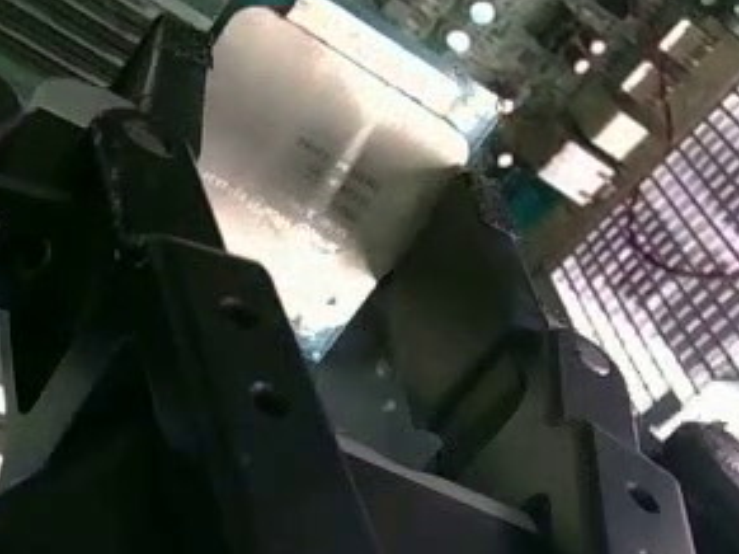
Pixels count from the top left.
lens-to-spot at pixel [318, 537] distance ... 7.2 centimeters
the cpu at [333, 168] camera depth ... 15.3 centimeters
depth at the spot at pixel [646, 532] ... 9.6 centimeters
